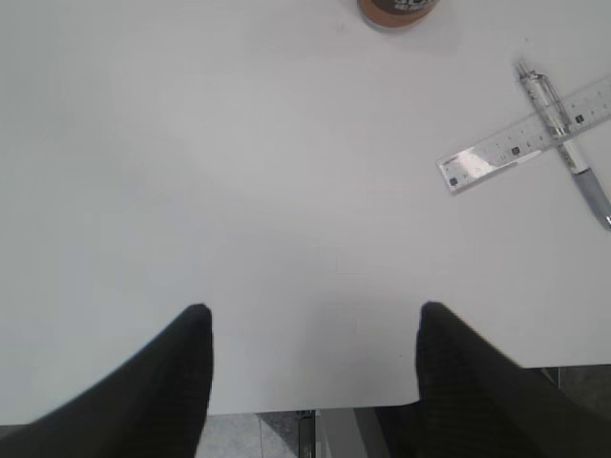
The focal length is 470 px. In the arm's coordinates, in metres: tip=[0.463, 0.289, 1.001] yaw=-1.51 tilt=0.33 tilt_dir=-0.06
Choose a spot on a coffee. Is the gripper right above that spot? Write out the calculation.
Coffee: pixel (385, 13)
Spot straight below the gripper: (297, 243)
Gap right in the picture: about 0.056 m
Gap up in the picture: about 0.158 m
Picture right, in the arm's axes = (cos(yaw), sin(yaw)) = (cos(-1.51), sin(-1.51)) = (0.061, -0.998)
Picture up, in the arm's axes = (-sin(yaw), cos(yaw)) = (0.998, 0.061)
Move = gap right * picture right + gap up * picture up = 0.056 * (0.061, -0.998) + 0.158 * (0.998, 0.061) = (0.161, -0.046) m
New position = tip + move = (0.463, 0.289) + (0.161, -0.046) = (0.624, 0.243) m
Distance to move = sqrt(0.161^2 + (-0.046)^2) = 0.167 m
Lined up (within 0.02 m)? 0.167 >= 0.02, so no
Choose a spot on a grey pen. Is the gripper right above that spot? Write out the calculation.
Grey pen: pixel (548, 105)
Spot straight below the gripper: (297, 243)
Gap right in the picture: about 0.183 m
Gap up in the picture: about 0.104 m
Picture right, in the arm's axes = (cos(yaw), sin(yaw)) = (cos(-1.51), sin(-1.51)) = (0.061, -0.998)
Picture up, in the arm's axes = (-sin(yaw), cos(yaw)) = (0.998, 0.061)
Move = gap right * picture right + gap up * picture up = 0.183 * (0.061, -0.998) + 0.104 * (0.998, 0.061) = (0.115, -0.176) m
New position = tip + move = (0.463, 0.289) + (0.115, -0.176) = (0.578, 0.113) m
Distance to move = sqrt(0.115^2 + (-0.176)^2) = 0.210 m
Lined up (within 0.02 m)? 0.210 >= 0.02, so no
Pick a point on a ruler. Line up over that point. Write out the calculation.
Ruler: pixel (518, 143)
Spot straight below the gripper: (297, 243)
Gap right in the picture: about 0.164 m
Gap up in the picture: about 0.076 m
Picture right, in the arm's axes = (cos(yaw), sin(yaw)) = (cos(-1.51), sin(-1.51)) = (0.061, -0.998)
Picture up, in the arm's axes = (-sin(yaw), cos(yaw)) = (0.998, 0.061)
Move = gap right * picture right + gap up * picture up = 0.164 * (0.061, -0.998) + 0.076 * (0.998, 0.061) = (0.086, -0.159) m
New position = tip + move = (0.463, 0.289) + (0.086, -0.159) = (0.549, 0.130) m
Distance to move = sqrt(0.086^2 + (-0.159)^2) = 0.181 m
Lined up to begin with (within 0.02 m)? 0.181 >= 0.02, so no
